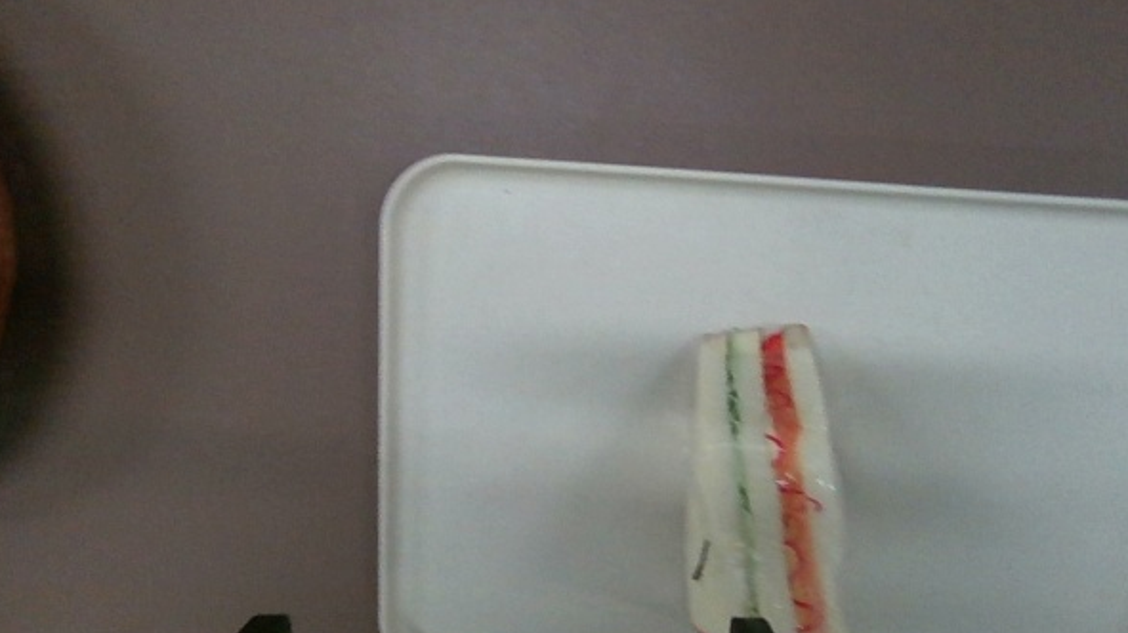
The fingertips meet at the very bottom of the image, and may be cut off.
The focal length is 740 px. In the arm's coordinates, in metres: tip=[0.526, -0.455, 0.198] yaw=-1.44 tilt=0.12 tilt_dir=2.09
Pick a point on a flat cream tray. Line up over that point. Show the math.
Flat cream tray: at (529, 401)
Where the gripper would land: (588, 413)
Gap right in the image ~ -0.027 m
Gap up in the image ~ 0.006 m
Image right, in the arm's axes = (cos(yaw), sin(yaw)) = (cos(-1.44), sin(-1.44)) = (0.130, -0.991)
Image up, in the arm's axes = (-sin(yaw), cos(yaw)) = (0.991, 0.130)
Move = gap right * image right + gap up * image up = -0.027 * (0.130, -0.991) + 0.006 * (0.991, 0.130) = (0.002, 0.028) m
New position = tip + move = (0.526, -0.455) + (0.002, 0.028) = (0.528, -0.427) m
Distance to move = sqrt(0.002**2 + 0.028**2) = 0.028 m
Already lined up (within 0.02 m)? 0.028 >= 0.02, so no
